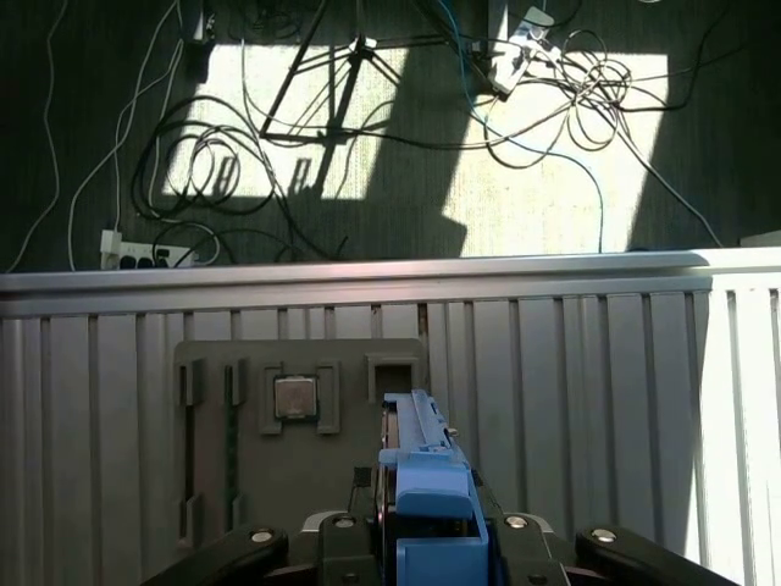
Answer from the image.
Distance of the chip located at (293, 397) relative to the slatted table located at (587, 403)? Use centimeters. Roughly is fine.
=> My estimate is 25 cm.
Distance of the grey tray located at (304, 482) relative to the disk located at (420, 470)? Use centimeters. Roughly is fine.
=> My estimate is 30 cm.
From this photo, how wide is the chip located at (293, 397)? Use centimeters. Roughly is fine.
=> I'd say 3 cm.
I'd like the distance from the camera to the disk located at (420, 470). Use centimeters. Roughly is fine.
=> 12 cm from the camera.
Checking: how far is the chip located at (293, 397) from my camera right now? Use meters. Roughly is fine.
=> 0.39 m or so.
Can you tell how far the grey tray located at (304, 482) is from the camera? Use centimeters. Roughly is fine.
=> I'd estimate 39 cm.
